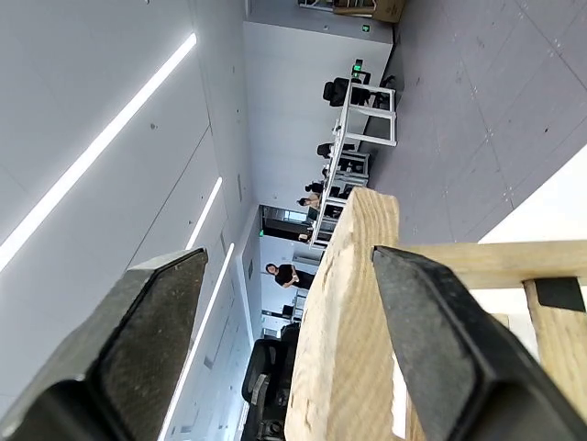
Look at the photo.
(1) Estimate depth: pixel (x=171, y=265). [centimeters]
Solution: 7.6 centimeters
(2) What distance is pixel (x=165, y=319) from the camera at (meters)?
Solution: 0.071 meters
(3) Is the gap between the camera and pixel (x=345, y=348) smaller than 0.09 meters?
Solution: no
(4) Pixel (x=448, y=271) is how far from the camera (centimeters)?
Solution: 6.8 centimeters
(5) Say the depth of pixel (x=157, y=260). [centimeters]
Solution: 8.0 centimeters
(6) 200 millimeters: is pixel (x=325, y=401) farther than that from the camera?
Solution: no
